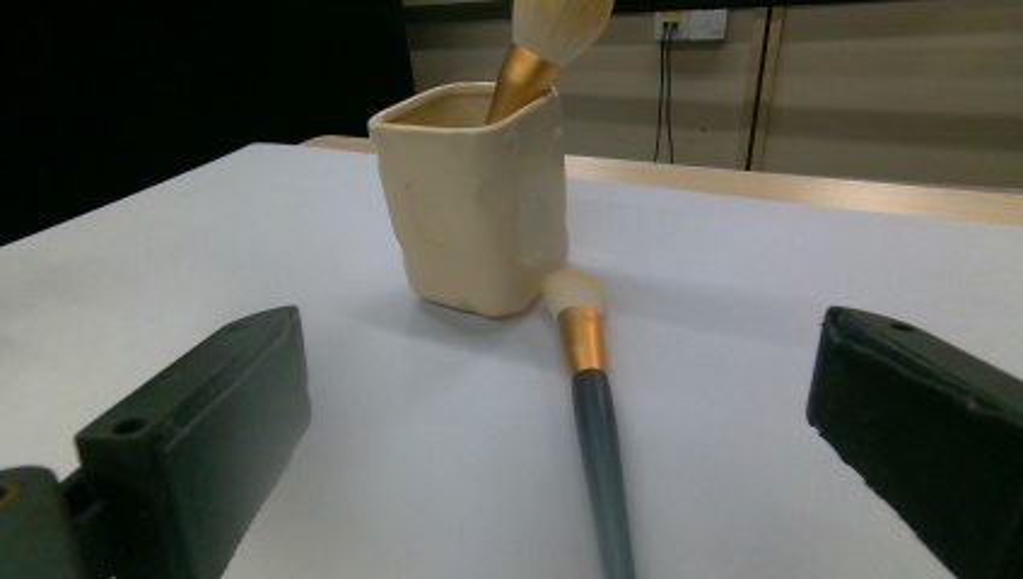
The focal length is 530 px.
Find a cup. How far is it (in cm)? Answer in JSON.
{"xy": [471, 172], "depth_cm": 23.9}
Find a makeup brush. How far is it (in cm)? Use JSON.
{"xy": [573, 290], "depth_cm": 27.7}
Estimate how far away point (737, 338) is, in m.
0.26
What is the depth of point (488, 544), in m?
0.18
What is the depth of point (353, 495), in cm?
20.7
